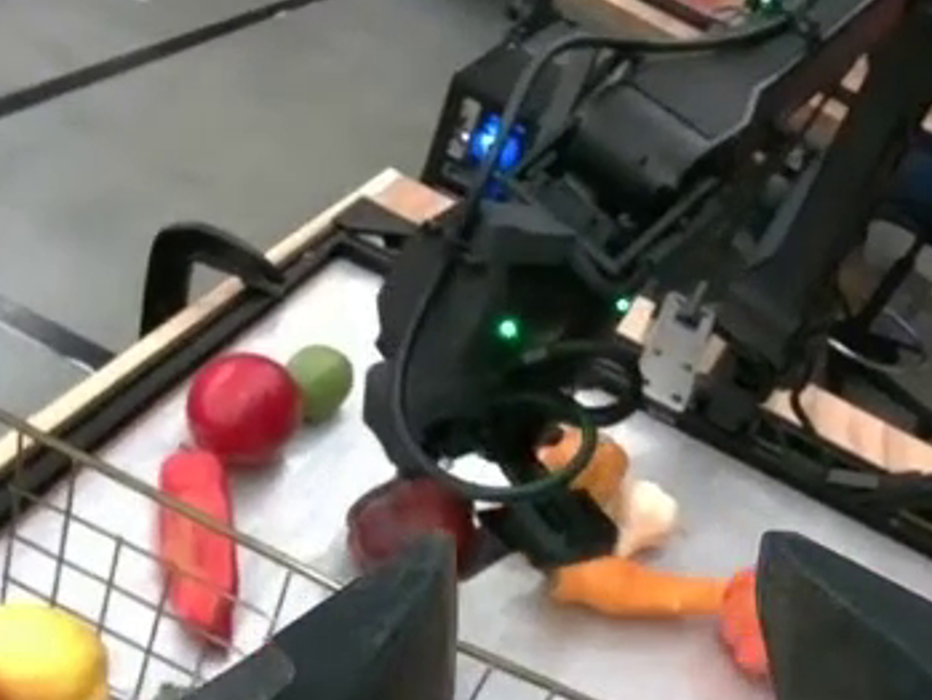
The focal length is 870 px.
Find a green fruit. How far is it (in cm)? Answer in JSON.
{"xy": [321, 372], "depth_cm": 58.1}
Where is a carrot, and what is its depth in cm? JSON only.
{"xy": [612, 586], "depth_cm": 55.0}
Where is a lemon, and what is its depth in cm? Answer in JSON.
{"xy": [30, 647], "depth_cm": 37.7}
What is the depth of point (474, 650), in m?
0.382
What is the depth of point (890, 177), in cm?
57.7
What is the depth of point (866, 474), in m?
0.752
